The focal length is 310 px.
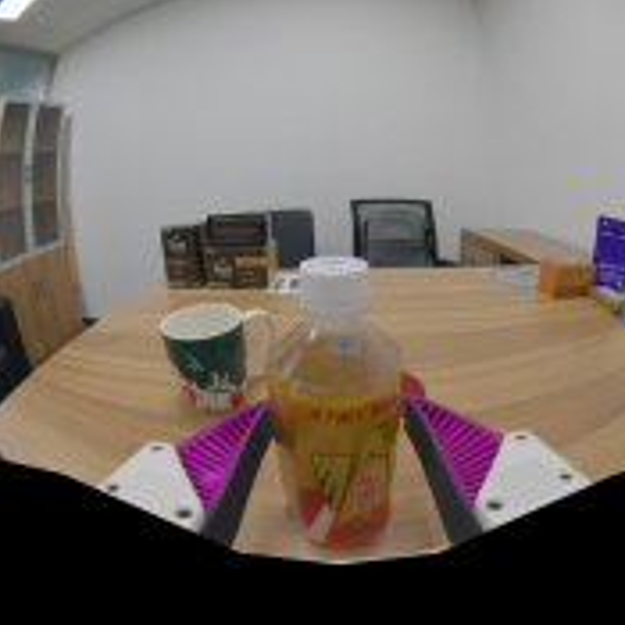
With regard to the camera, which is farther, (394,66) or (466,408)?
(394,66)

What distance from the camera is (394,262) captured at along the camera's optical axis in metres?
1.39

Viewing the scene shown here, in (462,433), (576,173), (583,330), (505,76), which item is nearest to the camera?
(462,433)

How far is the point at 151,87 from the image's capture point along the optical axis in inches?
57.82

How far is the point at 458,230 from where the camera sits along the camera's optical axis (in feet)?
6.05

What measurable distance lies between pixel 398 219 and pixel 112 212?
1.93 meters

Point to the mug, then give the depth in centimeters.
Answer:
(208,351), 27.0 centimeters

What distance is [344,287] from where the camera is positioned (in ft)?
0.38

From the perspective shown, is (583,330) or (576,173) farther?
(576,173)

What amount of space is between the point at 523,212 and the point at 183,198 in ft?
7.12

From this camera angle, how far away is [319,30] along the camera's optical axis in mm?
1344

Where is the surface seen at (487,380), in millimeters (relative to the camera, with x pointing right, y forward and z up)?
(206, 326, -87)

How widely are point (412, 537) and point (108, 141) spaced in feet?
8.21

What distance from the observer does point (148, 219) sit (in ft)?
6.03

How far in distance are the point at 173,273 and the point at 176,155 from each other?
1435 mm

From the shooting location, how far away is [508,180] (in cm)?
163.5

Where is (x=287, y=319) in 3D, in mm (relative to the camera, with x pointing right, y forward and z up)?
(-43, 532, -13)

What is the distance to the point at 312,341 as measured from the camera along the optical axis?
123 mm
